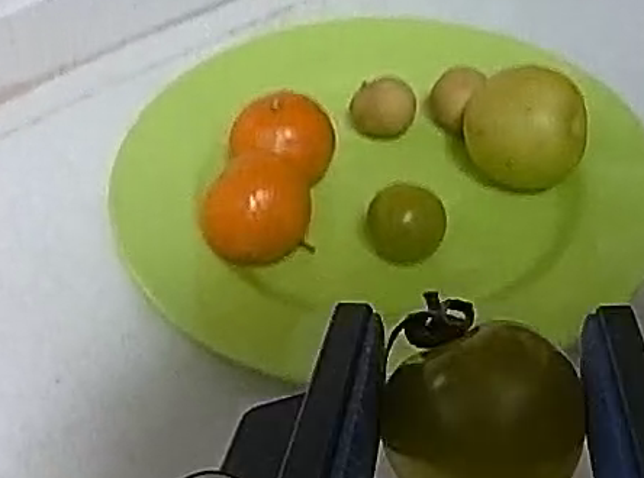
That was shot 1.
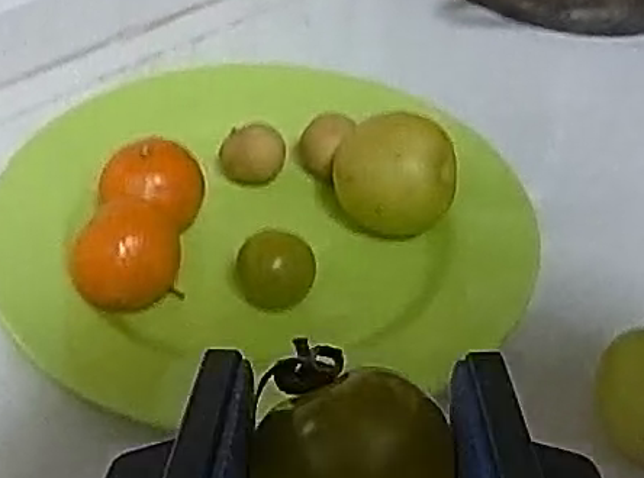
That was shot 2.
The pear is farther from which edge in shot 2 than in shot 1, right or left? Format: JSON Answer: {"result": "right"}
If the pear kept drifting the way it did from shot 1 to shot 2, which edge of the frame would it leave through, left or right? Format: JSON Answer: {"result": "left"}
